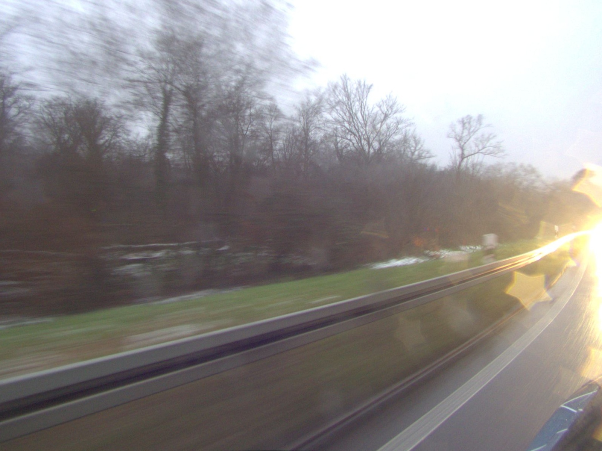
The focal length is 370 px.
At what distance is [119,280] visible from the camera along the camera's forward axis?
8485 mm

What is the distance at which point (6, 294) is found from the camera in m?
8.41

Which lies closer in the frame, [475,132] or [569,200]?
[475,132]

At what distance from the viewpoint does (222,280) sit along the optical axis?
34.5 ft

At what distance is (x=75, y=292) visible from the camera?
8.43 m

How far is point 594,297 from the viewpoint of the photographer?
799cm

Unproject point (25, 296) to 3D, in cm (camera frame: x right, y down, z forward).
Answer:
(-615, 153, 793)

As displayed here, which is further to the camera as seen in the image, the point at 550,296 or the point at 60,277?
the point at 550,296

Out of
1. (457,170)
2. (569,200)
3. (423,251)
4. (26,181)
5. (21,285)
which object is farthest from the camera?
(569,200)

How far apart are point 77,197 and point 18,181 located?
2.93m

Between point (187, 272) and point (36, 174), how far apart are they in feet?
14.4

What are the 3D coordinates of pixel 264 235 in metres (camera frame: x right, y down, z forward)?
(-1.37, 0.37, 13.87)

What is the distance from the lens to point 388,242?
18.5m

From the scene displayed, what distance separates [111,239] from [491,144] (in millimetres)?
61833

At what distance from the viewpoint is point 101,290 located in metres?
8.55

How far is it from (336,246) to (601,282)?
25.3ft

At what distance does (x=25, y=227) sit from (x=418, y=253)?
18060 millimetres

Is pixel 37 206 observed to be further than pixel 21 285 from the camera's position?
Yes

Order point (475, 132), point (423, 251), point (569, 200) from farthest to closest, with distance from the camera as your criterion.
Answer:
1. point (569, 200)
2. point (475, 132)
3. point (423, 251)

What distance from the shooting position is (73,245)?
25.7ft

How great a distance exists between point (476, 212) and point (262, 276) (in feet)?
90.8

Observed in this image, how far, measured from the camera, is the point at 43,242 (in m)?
7.64

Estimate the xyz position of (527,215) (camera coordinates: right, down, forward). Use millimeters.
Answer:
(28957, -1262, 50313)
